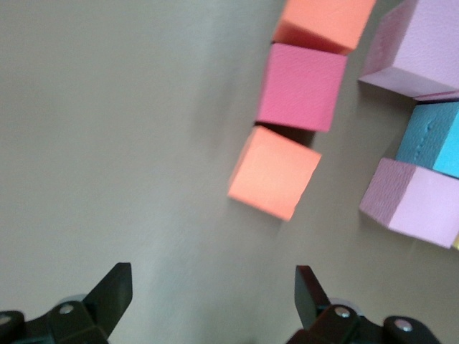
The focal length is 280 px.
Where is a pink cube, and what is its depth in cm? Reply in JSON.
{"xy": [303, 77], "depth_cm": 21.9}
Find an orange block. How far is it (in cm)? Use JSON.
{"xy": [275, 168], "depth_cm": 23.1}
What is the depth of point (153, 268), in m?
0.32
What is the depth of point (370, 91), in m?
0.28
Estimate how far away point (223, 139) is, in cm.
28.6
